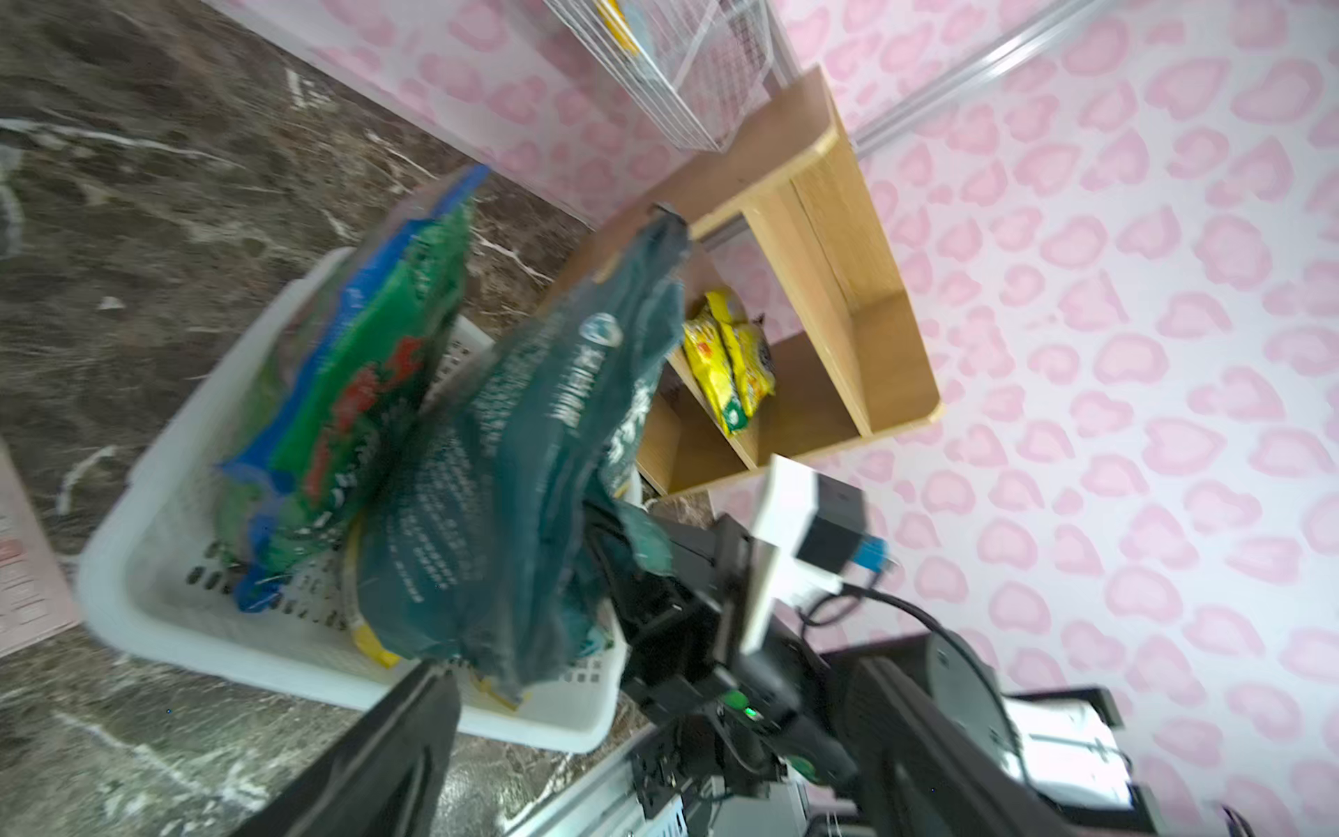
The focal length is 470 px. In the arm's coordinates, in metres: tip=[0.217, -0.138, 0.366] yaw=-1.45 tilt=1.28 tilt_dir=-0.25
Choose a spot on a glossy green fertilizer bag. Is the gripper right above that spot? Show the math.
Glossy green fertilizer bag: pixel (481, 472)
Spot straight below the gripper: (191, 748)
Error right in the picture ≈ 0.012 m
Error up in the picture ≈ 0.091 m
Picture right, in the arm's axes = (cos(yaw), sin(yaw)) = (cos(-1.45), sin(-1.45)) = (0.121, -0.993)
Picture up, in the arm's axes = (-sin(yaw), cos(yaw)) = (0.993, 0.121)
Move = error right * picture right + error up * picture up = 0.012 * (0.121, -0.993) + 0.091 * (0.993, 0.121) = (0.092, -0.001) m
Goal = tip + move = (0.217, -0.138) + (0.092, -0.001) = (0.309, -0.139) m
Distance to move = sqrt(0.092^2 + (-0.001)^2) = 0.092 m
Lined up (within 0.02 m)? 0.092 >= 0.02, so no
